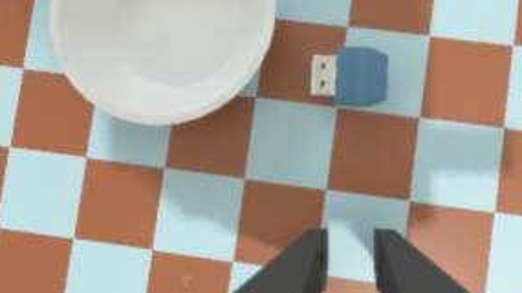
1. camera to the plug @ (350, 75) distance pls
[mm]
142
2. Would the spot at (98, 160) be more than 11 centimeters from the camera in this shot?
yes
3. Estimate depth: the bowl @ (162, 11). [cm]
16.5
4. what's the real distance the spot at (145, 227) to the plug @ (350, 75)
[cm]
9.4
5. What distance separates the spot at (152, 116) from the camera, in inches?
5.9
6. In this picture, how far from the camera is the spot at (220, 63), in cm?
15.8
